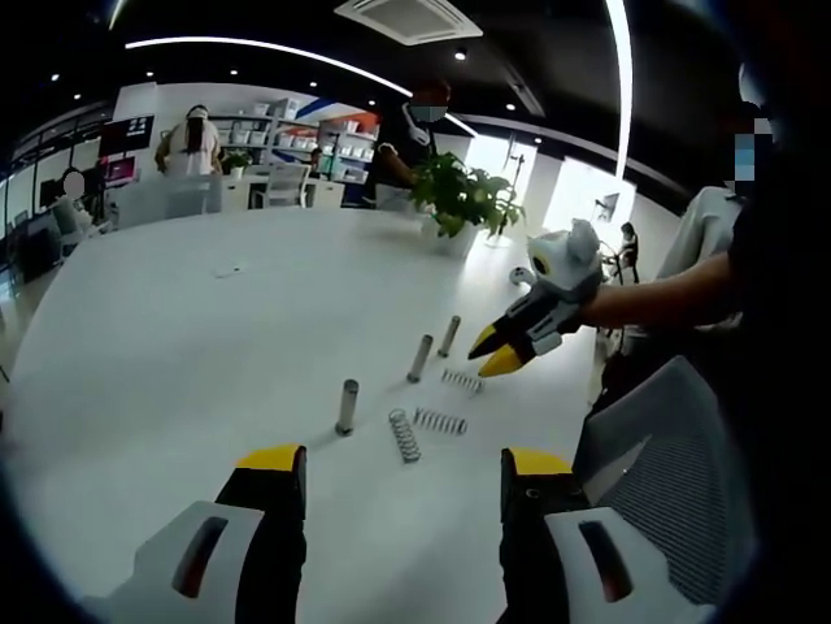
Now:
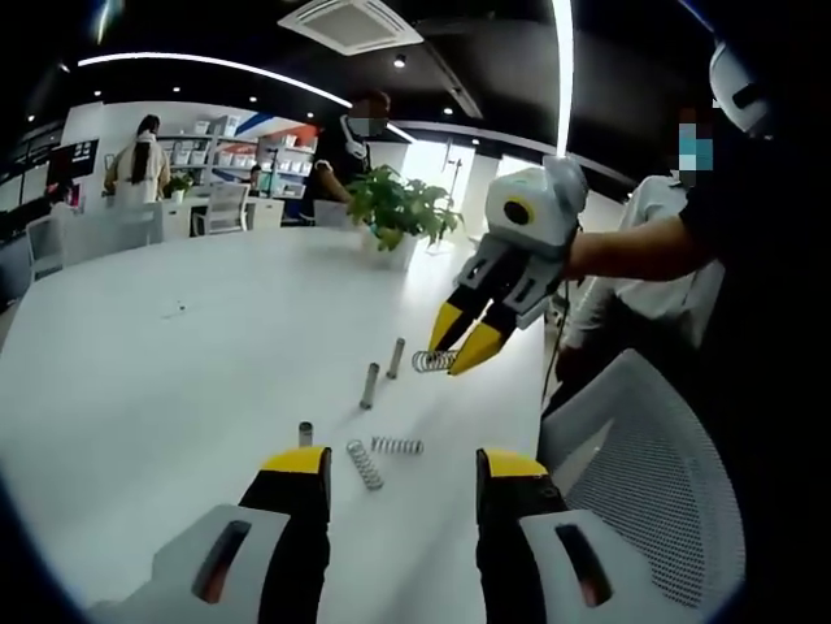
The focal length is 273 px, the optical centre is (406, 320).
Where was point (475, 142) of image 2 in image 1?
[538, 140]
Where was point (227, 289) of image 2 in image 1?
[285, 257]
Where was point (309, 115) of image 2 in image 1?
[370, 102]
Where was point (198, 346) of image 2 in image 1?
[250, 305]
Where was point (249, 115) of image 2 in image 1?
[310, 99]
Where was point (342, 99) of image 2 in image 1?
[402, 88]
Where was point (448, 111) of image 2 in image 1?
[510, 107]
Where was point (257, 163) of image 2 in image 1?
[318, 146]
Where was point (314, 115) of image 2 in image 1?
[376, 102]
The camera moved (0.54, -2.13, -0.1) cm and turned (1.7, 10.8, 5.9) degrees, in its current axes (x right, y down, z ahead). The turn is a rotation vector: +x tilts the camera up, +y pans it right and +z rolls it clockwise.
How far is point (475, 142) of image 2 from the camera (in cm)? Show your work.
Match in image 1: (538, 140)
Lens distortion: too large to triangulate
Depth ≈ 452.6 cm
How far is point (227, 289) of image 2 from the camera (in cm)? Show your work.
Match in image 1: (285, 257)
Lens distortion: too large to triangulate
Depth ≈ 48.4 cm
